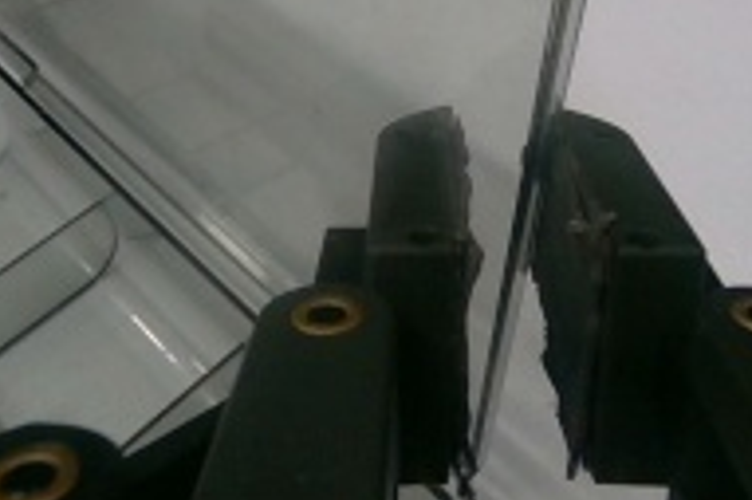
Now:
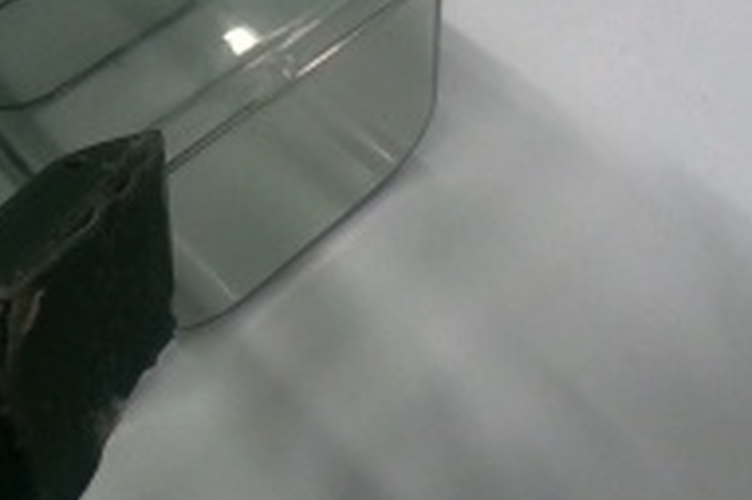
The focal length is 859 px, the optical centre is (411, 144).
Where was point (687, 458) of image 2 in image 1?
out of view
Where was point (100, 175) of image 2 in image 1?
on the gripper
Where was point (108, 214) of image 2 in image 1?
on the gripper
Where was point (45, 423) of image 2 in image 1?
on the gripper
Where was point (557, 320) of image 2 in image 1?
out of view
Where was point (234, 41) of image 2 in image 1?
hidden
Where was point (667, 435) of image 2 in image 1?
out of view
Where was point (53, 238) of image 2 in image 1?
on the gripper
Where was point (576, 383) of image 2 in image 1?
out of view
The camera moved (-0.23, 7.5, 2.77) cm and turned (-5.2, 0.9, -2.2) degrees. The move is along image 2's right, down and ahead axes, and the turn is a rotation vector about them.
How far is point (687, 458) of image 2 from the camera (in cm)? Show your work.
Same point in image 1: out of view, so can't triangulate
Depth ≈ 12.9 cm
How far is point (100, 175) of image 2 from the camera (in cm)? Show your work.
Same point in image 1: it moves with the camera, so can't triangulate
Depth ≈ 8.2 cm
